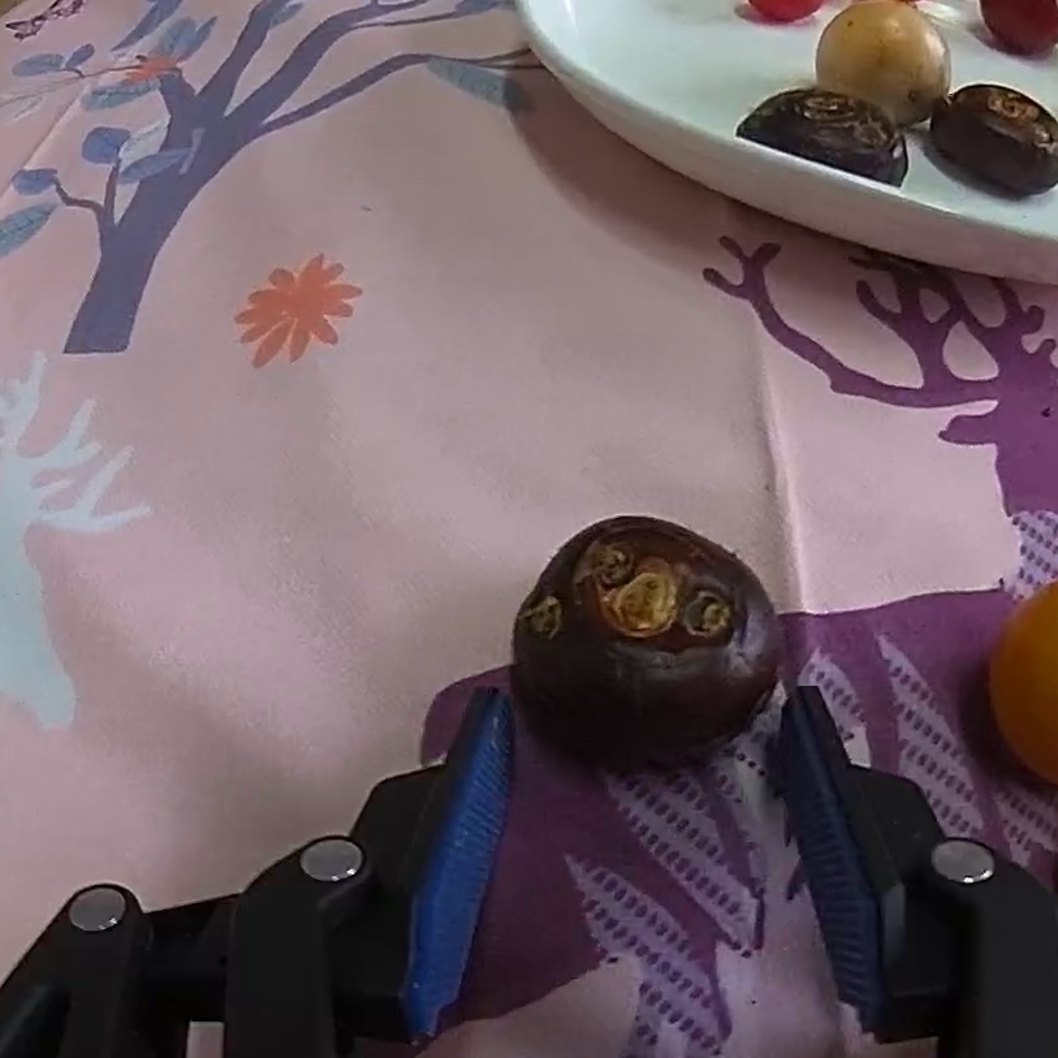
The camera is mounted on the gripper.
In this photo, the way the white plate located at <630, 11> must go, left or right, to reach the dark chestnut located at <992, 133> is right.
Moving the dark chestnut over to the dark brown fruit located at <644, 644> requires a horizontal shift in the frame to the left.
toward the dark brown fruit located at <644, 644>, the camera-relative depth direction for the dark chestnut: closer
the on-screen vertical direction for getting the dark brown fruit located at <644, 644> to the dark chestnut is up
